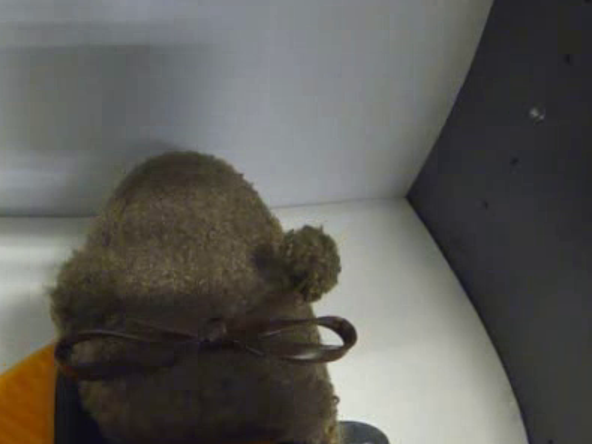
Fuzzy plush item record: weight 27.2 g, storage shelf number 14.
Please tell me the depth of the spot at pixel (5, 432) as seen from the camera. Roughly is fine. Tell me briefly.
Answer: 3 inches or so.
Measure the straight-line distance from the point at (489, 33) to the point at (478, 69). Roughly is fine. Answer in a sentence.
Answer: My estimate is 1 inch.
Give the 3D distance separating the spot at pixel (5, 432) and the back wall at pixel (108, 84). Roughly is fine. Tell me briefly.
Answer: roughly 6 inches
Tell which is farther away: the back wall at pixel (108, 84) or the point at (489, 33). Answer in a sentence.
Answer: It would be the point at (489, 33).
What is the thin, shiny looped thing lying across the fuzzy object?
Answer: It is a bow tied from a thin, shiny cord or ribbon.
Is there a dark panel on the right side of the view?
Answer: Yes, there is.
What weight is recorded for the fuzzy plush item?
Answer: The recorded weight is 27.2 g.
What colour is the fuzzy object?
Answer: Brown.
